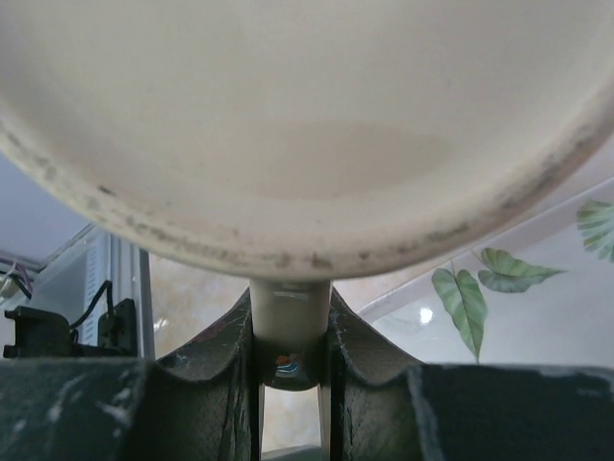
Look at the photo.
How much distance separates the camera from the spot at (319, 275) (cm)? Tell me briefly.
Depth: 7 cm.
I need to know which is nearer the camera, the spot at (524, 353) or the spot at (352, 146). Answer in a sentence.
The spot at (352, 146) is the nearer one.
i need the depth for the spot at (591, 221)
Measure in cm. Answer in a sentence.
The spot at (591, 221) sits about 27 cm away.
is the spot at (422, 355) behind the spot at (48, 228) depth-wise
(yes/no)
No
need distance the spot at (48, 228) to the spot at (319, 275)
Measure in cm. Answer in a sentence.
It comes to 77 cm.
